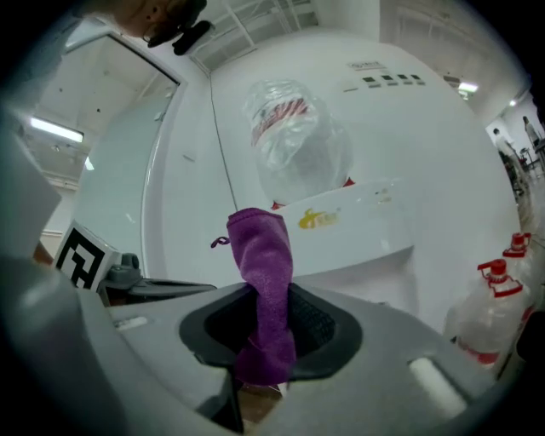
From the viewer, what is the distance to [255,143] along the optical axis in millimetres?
322

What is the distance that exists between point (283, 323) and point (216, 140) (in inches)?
35.78

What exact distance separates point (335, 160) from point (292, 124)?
0.393 ft

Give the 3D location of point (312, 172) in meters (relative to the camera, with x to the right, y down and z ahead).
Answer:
(0.078, -0.090, 0.238)

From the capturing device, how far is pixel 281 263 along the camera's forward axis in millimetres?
97

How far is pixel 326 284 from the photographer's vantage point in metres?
0.188

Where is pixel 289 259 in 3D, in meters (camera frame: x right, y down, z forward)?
(0.013, 0.034, 0.102)

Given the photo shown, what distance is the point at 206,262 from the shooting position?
612 millimetres

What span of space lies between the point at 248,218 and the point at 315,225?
0.342 ft

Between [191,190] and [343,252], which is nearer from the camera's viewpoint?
[343,252]

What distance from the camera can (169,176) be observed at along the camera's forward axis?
55.4 cm

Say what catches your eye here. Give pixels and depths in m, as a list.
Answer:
- cloth (264, 289): 0.087 m

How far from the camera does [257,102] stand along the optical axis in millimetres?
311

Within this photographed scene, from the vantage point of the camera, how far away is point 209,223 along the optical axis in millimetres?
625

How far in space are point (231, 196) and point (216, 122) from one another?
0.620 metres

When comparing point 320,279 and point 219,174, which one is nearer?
point 320,279

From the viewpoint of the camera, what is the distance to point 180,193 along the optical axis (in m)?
0.595

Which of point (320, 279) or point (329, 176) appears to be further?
point (329, 176)
